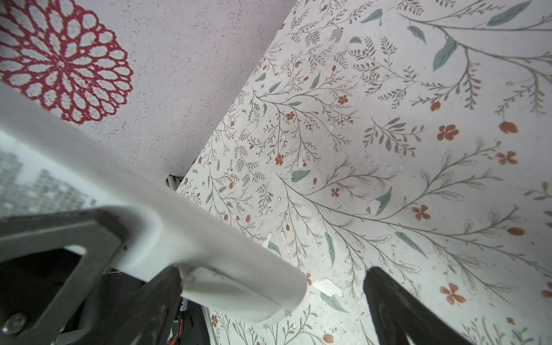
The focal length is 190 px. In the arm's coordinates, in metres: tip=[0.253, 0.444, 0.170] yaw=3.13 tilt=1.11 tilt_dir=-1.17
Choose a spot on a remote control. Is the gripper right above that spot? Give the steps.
Remote control: at (209, 248)
Where the gripper would land: (362, 277)
Offset right in the image ≈ -0.021 m
Offset up in the image ≈ 0.012 m
Image right, in the arm's axes = (cos(yaw), sin(yaw)) = (cos(3.13), sin(3.13)) = (-1.000, 0.012)
Image up, in the arm's axes = (-sin(yaw), cos(yaw)) = (-0.012, -1.000)
Move = offset right × image right + offset up × image up = -0.021 × (-1.000, 0.012) + 0.012 × (-0.012, -1.000) = (0.021, -0.012) m
Target = tip + move = (0.253, 0.444) + (0.021, -0.012) = (0.274, 0.432) m
Distance to move = √(0.021² + (-0.012)²) = 0.024 m
Lined up (within 0.02 m)? 0.024 ≥ 0.02, so no
